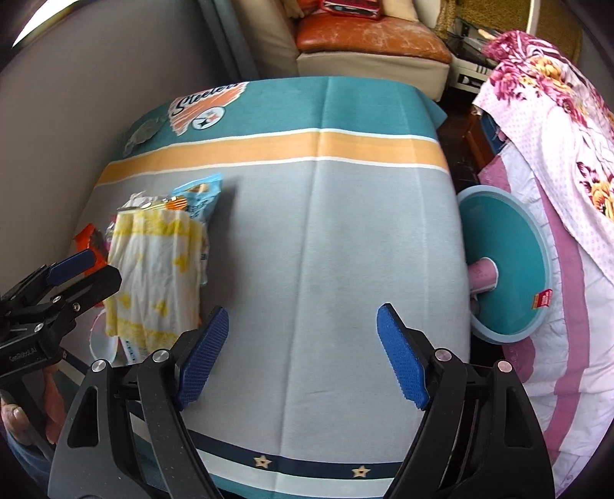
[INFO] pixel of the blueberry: no blueberry in view
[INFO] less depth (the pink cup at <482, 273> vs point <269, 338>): point <269, 338>
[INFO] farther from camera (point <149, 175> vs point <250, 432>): point <149, 175>
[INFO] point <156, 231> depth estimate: 0.172 metres
